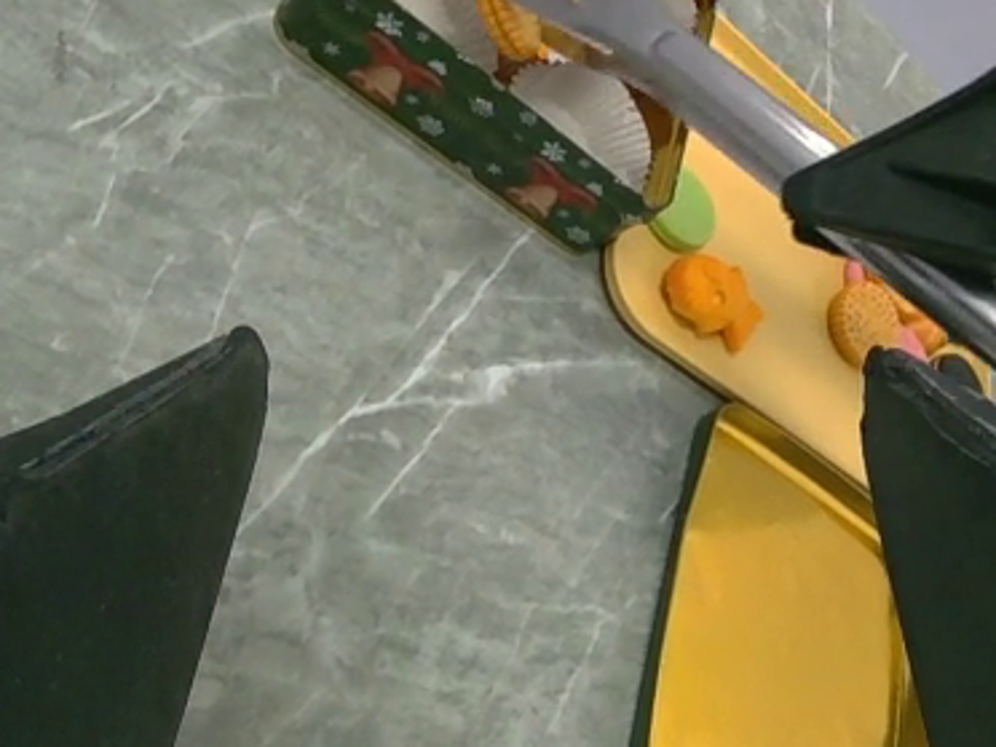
> Which side of the image centre has room free of the orange fish cookie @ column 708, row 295, left or right?
Left
> If the orange fish cookie is the target, is a rightward correction in the camera view the wrong move?
No
